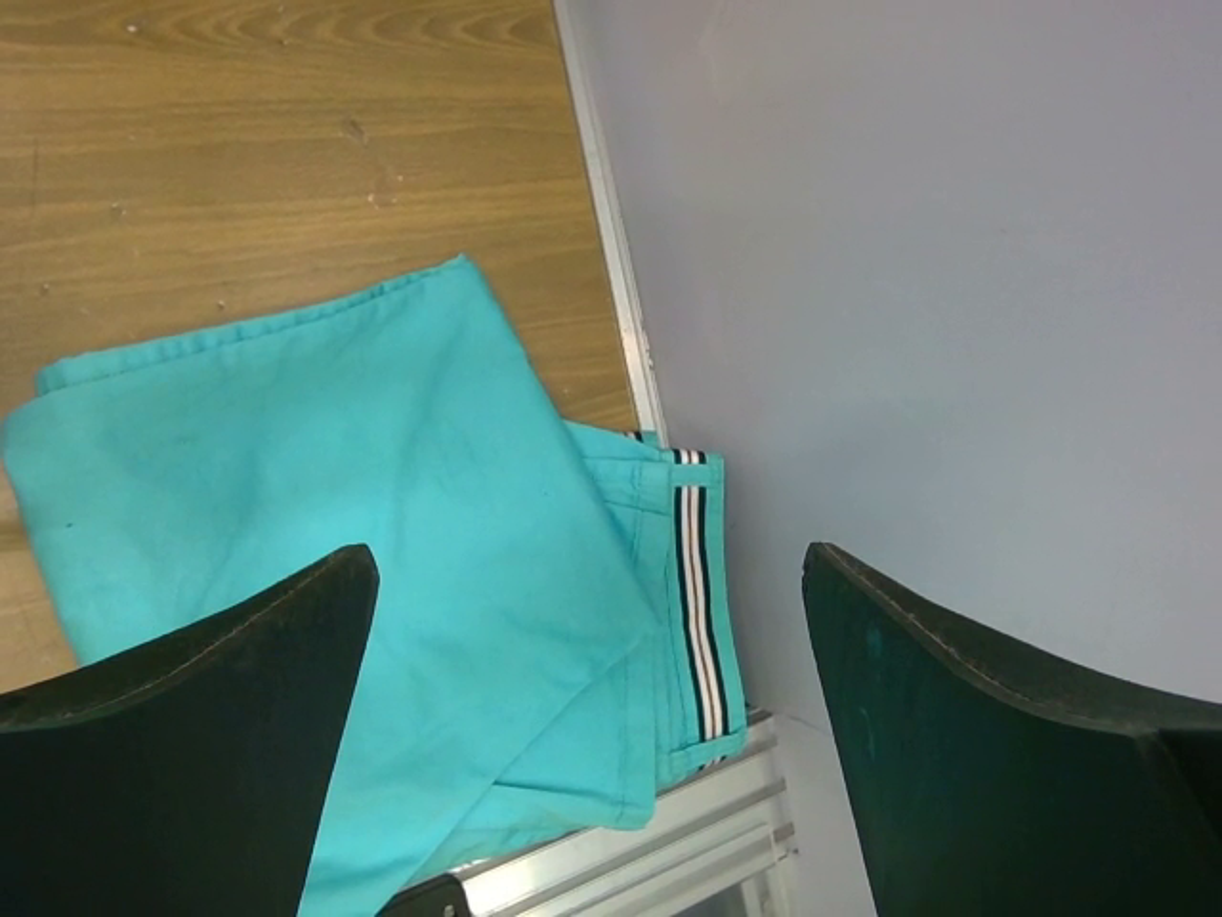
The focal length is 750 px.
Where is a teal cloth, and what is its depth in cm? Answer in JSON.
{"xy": [193, 467], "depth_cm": 31.9}
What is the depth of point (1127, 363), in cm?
23.9
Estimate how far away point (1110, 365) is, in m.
0.244
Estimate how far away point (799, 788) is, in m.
0.458
